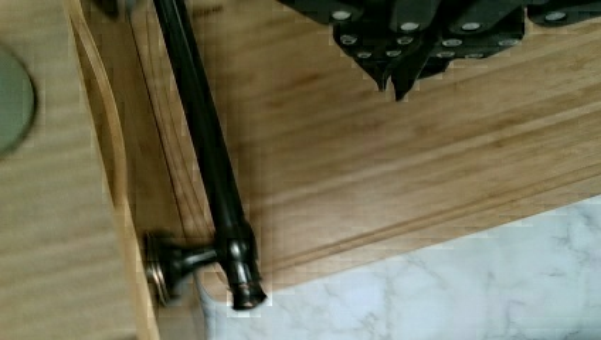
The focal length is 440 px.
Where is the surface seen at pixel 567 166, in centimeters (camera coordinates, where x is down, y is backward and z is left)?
(0.1, -37.6, -22.3)

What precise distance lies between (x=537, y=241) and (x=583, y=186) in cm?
6.1

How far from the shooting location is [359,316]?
14.56 inches

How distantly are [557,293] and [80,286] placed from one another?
0.396 m

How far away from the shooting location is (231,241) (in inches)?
11.68

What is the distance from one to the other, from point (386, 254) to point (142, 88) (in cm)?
25.0

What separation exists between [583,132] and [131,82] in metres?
0.381

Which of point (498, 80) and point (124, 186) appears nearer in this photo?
point (124, 186)

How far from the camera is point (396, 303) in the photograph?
370 mm

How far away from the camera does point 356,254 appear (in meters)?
0.371

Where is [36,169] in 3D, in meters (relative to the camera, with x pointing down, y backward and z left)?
(0.003, -0.369, 0.228)

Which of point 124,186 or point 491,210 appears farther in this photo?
point 491,210

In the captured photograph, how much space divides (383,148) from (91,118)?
0.228 metres

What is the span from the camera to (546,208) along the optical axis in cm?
37.2

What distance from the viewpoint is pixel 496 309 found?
0.368 metres

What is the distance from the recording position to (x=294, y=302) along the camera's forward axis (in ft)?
1.220

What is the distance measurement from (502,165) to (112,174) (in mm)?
308

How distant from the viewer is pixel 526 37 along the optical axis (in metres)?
0.391

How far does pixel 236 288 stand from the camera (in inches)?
11.52

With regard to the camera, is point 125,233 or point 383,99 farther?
point 383,99

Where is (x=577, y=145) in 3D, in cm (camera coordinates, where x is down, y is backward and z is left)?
(-1.7, -37.8, -23.3)
